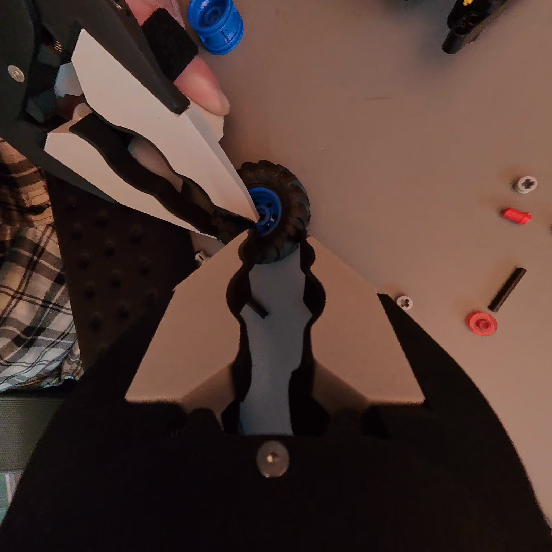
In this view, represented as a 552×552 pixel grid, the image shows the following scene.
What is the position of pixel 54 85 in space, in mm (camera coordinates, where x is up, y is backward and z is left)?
(88, -126, 102)

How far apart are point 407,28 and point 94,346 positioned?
0.27 m

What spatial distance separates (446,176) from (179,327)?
0.480ft

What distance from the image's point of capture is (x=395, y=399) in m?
0.06

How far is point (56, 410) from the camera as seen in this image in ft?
1.12

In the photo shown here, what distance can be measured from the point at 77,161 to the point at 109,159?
1.8 centimetres

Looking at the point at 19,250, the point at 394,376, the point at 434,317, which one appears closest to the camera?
the point at 394,376

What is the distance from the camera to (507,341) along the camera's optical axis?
5.20 inches

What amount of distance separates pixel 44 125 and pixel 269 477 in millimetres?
174

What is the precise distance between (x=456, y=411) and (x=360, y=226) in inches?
4.31

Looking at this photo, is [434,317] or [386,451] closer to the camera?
[386,451]

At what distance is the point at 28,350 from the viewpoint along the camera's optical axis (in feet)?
0.91

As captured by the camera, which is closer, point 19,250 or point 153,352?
point 153,352

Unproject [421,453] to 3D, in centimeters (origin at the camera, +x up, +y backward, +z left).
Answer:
(-3.4, -5.5, -2.8)

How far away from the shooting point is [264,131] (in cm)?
17.4

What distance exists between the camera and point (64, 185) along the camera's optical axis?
19.9cm

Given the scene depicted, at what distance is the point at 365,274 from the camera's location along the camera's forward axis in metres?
0.15

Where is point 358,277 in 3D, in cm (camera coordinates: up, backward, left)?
(0.0, -10.2, -3.0)

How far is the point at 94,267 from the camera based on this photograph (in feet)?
0.62

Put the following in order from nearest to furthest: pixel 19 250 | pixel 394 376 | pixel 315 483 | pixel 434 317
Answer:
1. pixel 315 483
2. pixel 394 376
3. pixel 434 317
4. pixel 19 250

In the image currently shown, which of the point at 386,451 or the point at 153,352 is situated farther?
the point at 153,352

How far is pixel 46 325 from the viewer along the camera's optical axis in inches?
10.87

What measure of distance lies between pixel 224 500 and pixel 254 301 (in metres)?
0.13
